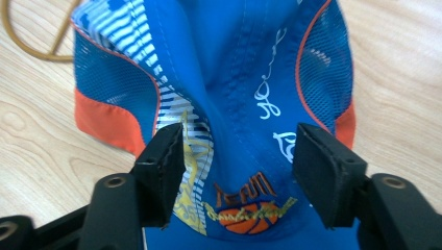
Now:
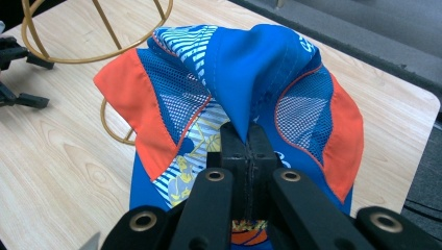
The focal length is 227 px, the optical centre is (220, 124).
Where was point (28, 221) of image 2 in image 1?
out of view
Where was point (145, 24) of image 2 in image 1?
out of view
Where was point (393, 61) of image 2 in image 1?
out of view
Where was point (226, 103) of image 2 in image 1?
moved
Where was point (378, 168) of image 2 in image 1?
out of view
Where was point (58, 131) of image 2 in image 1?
out of view
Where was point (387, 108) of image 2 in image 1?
out of view
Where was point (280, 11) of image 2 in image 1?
out of view
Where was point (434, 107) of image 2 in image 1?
out of view
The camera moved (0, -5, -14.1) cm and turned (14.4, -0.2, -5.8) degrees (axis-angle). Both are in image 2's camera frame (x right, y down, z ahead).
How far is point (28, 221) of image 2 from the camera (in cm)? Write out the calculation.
Same point in image 1: out of view, so can't triangulate
Depth: about 30.4 cm
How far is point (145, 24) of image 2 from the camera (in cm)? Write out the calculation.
Same point in image 1: out of view, so can't triangulate
Depth: about 51.0 cm
